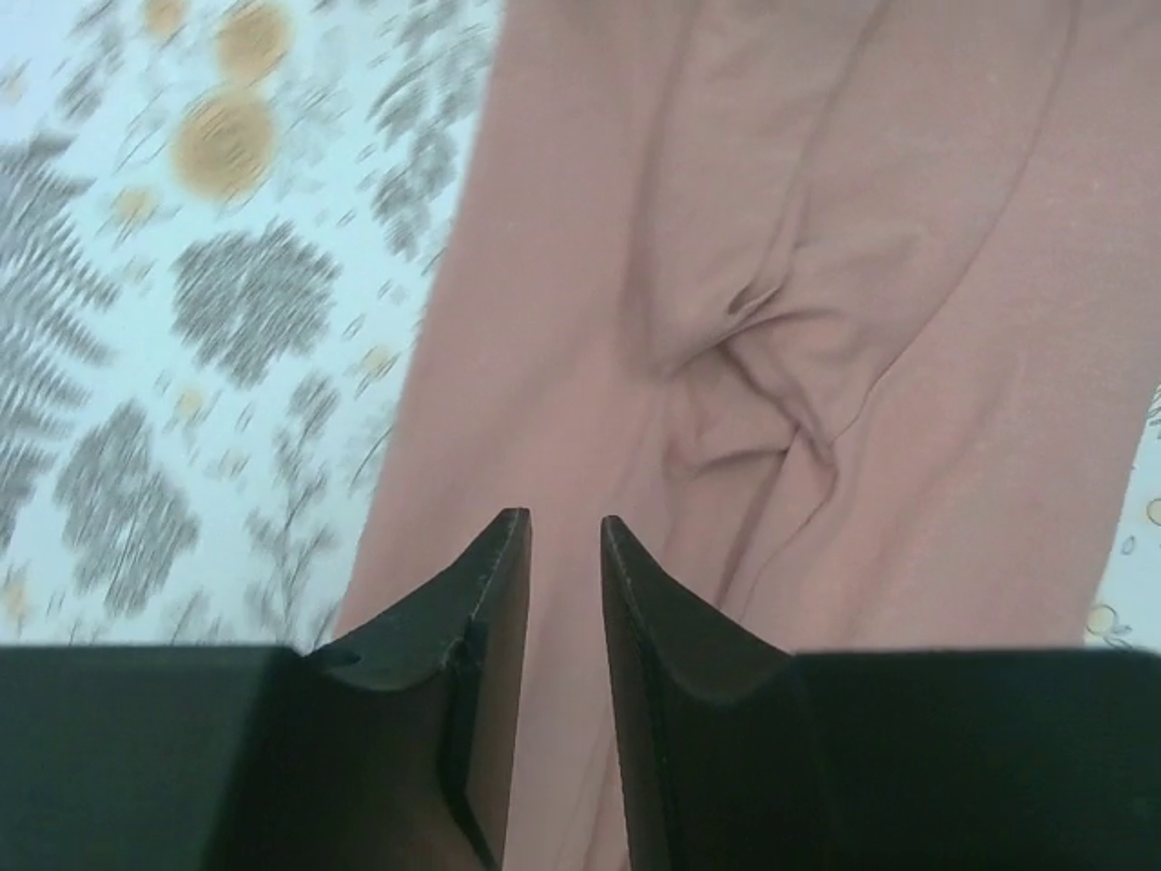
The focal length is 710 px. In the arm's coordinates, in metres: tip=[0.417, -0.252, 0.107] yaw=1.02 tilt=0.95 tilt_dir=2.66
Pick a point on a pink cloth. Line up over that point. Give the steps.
Pink cloth: pixel (795, 298)
Where the gripper would land: (589, 514)
Offset right in the image ≈ 0.068 m
Offset up in the image ≈ 0.072 m
Image right, in the arm's axes = (cos(yaw), sin(yaw)) = (cos(1.02), sin(1.02)) = (0.523, 0.852)
Image up, in the arm's axes = (-sin(yaw), cos(yaw)) = (-0.852, 0.523)
Move = offset right × image right + offset up × image up = 0.068 × (0.523, 0.852) + 0.072 × (-0.852, 0.523) = (-0.026, 0.096) m
Goal = tip + move = (0.417, -0.252) + (-0.026, 0.096) = (0.391, -0.156) m
Length of the move = √((-0.026)² + 0.096²) = 0.099 m
Lined up already (within 0.02 m)? 0.099 ≥ 0.02, so no
